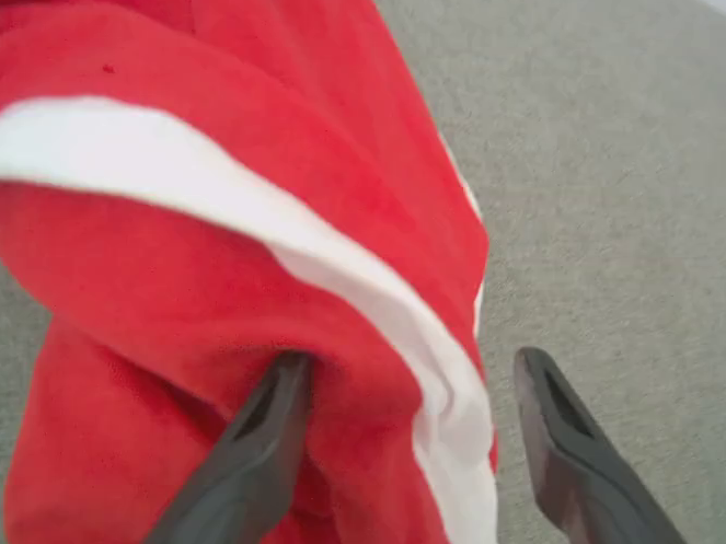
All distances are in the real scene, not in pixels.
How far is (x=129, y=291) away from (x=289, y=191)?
1.44 inches

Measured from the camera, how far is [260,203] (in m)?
0.109

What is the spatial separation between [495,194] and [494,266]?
0.033 metres

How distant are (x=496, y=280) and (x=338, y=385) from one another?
10.9cm

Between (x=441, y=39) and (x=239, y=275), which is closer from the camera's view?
(x=239, y=275)

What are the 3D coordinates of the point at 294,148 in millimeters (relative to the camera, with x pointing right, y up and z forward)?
(-15, 26, 119)

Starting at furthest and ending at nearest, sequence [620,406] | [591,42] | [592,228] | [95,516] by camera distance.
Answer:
[591,42]
[592,228]
[620,406]
[95,516]

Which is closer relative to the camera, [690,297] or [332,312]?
[332,312]

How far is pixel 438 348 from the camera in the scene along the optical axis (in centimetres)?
11.3

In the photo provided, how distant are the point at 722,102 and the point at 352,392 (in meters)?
0.390

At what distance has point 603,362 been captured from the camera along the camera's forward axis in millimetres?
207

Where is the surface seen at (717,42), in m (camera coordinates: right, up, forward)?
(0.294, 0.193, 0.414)

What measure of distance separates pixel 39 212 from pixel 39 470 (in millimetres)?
51

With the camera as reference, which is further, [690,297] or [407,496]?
[690,297]

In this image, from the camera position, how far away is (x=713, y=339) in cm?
24.7

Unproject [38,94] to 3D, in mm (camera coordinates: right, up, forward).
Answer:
(-65, 36, 117)

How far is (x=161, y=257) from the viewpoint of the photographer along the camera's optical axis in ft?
0.364

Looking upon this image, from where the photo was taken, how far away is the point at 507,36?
266mm

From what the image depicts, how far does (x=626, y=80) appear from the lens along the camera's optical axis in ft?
0.992

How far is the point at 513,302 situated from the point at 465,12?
0.152m

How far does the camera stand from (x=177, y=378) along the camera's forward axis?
0.106 metres

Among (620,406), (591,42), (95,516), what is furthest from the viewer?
(591,42)

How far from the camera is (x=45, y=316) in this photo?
13.8 centimetres
